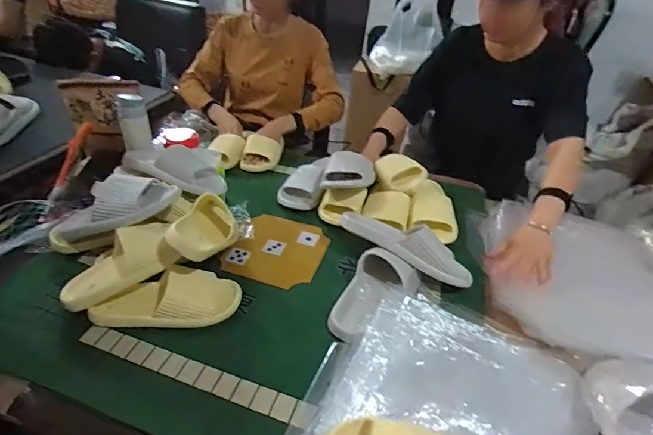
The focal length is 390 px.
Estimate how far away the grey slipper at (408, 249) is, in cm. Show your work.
Edges: (343, 212), (471, 284)
Real span across the line of sight ≈ 28.7 cm
Apparent span = √((471 - 343)² + (284 - 212)²) = 147 px
Depth = focal length · real span / apparent span = 390 · 28.7 / 147 = 76.1 cm
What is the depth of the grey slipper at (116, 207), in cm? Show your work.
Edges: (52, 229), (180, 190)
Real span across the line of sight ≈ 26.2 cm
Apparent span = √((180 - 52)² + (229 - 190)²) = 134 px
Depth = focal length · real span / apparent span = 390 · 26.2 / 134 = 76.3 cm
